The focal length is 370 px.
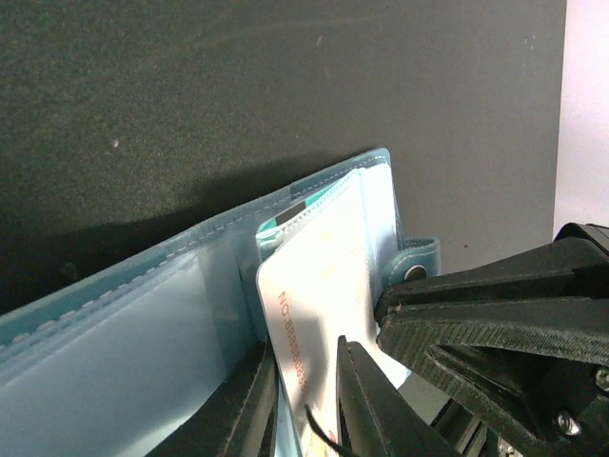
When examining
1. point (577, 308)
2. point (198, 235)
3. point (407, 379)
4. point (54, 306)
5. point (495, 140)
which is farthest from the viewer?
point (495, 140)

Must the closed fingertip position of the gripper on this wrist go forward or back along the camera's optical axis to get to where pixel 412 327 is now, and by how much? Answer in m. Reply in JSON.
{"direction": "forward", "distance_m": 0.021}

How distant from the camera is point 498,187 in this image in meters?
0.279

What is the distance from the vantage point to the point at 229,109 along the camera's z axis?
88 mm

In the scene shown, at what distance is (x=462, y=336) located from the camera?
113mm

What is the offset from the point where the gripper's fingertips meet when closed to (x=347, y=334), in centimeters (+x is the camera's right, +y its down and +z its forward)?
(1.2, -0.2, 1.7)

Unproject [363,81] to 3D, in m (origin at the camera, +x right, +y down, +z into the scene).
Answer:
(0.020, -0.052, 0.130)

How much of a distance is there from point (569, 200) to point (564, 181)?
0.101 feet

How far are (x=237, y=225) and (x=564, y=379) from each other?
114 mm

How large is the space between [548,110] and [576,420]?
42.4 centimetres

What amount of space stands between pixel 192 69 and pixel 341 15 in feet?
0.204

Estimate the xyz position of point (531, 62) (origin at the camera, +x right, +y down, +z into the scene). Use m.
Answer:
(0.211, -0.158, 0.345)

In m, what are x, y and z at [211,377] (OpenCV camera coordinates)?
(-0.021, 0.033, 0.084)

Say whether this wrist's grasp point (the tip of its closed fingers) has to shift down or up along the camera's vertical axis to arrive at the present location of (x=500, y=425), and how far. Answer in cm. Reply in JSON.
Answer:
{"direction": "down", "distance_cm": 3.1}

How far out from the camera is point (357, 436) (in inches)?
2.83

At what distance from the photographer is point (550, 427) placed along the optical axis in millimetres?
119

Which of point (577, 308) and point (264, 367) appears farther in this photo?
point (577, 308)

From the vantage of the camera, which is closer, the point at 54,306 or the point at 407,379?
the point at 54,306

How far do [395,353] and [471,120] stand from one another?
0.530ft

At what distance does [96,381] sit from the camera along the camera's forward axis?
6.3cm

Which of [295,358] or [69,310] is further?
[295,358]

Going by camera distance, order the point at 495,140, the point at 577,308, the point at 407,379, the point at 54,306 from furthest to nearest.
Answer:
the point at 495,140, the point at 407,379, the point at 577,308, the point at 54,306

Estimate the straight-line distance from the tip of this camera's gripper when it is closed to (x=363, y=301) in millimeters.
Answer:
33

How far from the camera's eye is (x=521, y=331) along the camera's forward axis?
0.106 m

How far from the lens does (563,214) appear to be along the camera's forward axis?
1.924 feet

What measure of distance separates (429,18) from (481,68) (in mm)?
81

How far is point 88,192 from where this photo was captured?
0.066m
